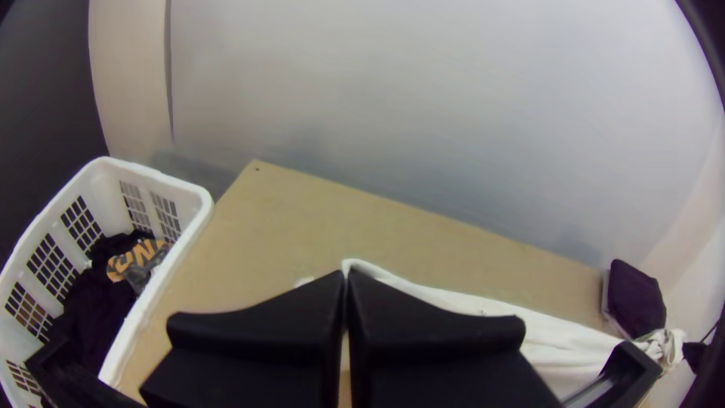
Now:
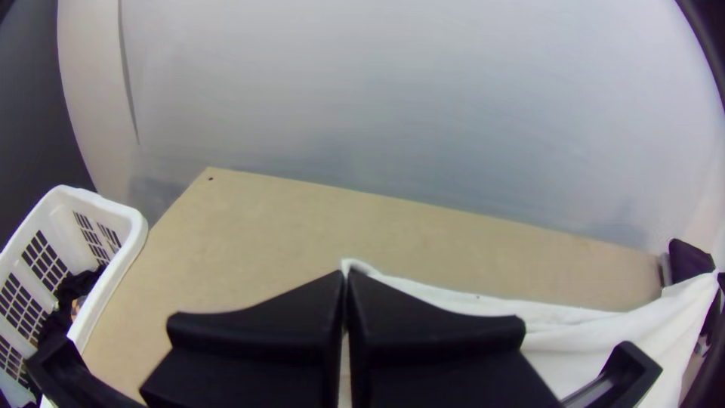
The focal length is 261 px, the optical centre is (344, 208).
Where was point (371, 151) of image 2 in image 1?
[373, 161]
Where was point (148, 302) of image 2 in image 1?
[224, 253]
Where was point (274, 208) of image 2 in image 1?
[308, 197]
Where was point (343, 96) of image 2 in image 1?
[359, 119]
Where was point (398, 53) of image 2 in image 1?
[404, 94]
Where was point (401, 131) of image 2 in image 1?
[397, 149]
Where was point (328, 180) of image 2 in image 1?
[337, 178]
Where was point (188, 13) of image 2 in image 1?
[239, 26]
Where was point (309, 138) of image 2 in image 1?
[328, 145]
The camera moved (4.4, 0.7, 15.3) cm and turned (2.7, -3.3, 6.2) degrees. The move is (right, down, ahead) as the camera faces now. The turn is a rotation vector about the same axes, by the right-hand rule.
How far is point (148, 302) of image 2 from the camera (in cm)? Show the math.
Match in image 1: (224, 253)
Lens distortion: too large to triangulate
Depth ≈ 17.9 cm
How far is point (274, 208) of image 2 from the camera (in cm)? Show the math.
Match in image 1: (308, 197)
Lens distortion: small
With the camera's turn undone = (308, 197) rotated by (-2.7, 3.3, -6.2) degrees = (323, 212)
Shift in x = 323 − 274 = 49 px
Pixels from centre = 323 − 344 = -21 px
Depth = (focal length × move right − pixels from centre × move ahead) ÷ shift = (261 × 4.4 − (-21) × 15.3) ÷ 49 = (1148.4 − (-321.3)) ÷ 49 = 1469.7 ÷ 49 = 30.0 cm
